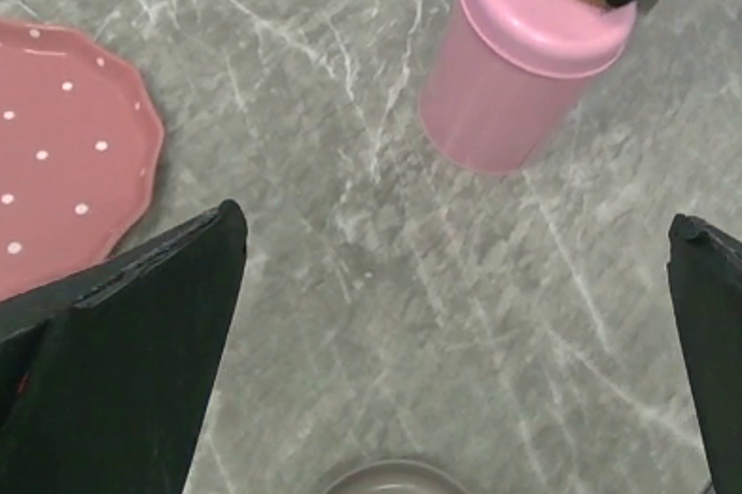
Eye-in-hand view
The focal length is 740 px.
(1) What's the horizontal offset of the pink container seen at (527, 48) from the tool tip in this view? Tell me briefly.
Solution: Maybe 2.7 cm right.
(2) What's the distance from my viewpoint to the pink container seen at (527, 48)? Tell me briefly.
Solution: Roughly 41.7 cm.
